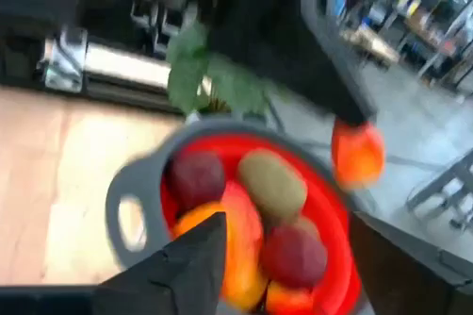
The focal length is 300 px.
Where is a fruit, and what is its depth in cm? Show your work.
Position in the image: (271, 184)
Edges: (249, 152), (297, 215)
Apparent span = √((297 - 249)² + (215 - 152)²) = 79 px
True span ≈ 7.3 cm
Distance from the camera = focal length × true span / apparent span = 300 × 7.3 / 79 = 27.7 cm
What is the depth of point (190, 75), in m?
0.416
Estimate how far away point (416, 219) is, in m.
2.577
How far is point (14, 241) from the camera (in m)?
0.329
